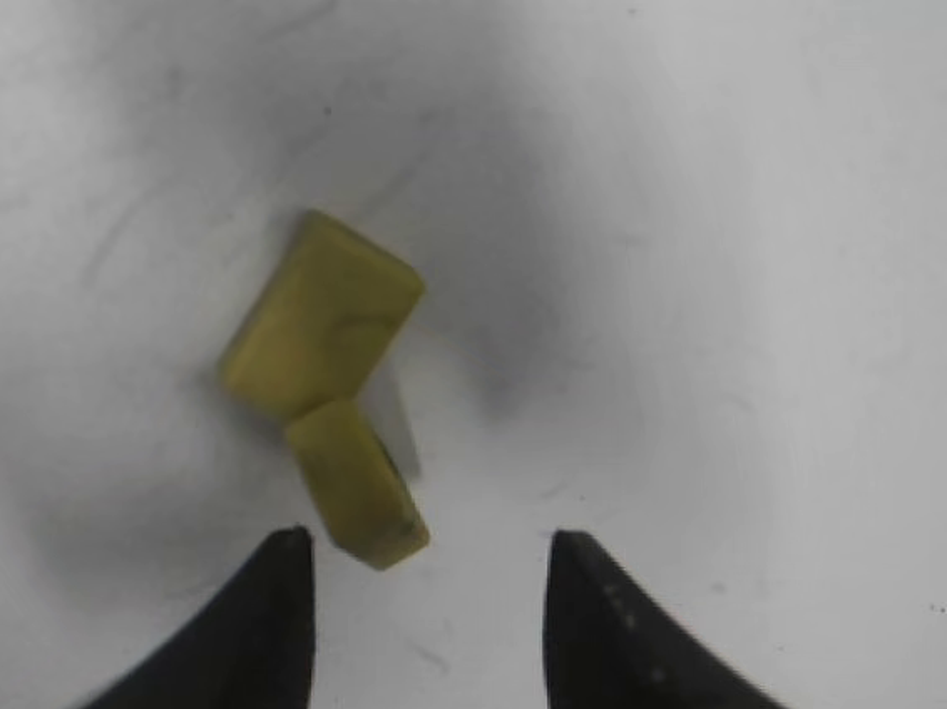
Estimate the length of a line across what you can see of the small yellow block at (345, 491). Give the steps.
True size: about 1.4 cm
Edge pixels: (316, 506), (394, 467)
Apparent size = sqrt((394 - 316)^2 + (506 - 467)^2) = 87 px
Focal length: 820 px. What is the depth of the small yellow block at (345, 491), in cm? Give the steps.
Depth = focal length * true size / apparent size = 820 * 1.4 / 87 = 13.2 cm
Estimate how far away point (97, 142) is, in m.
0.122
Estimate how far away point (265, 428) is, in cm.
14.7
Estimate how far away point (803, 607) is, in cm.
20.2
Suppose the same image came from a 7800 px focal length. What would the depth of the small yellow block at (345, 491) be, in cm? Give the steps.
Depth = focal length * true size / apparent size = 7800 * 1.4 / 87 = 125.5 cm
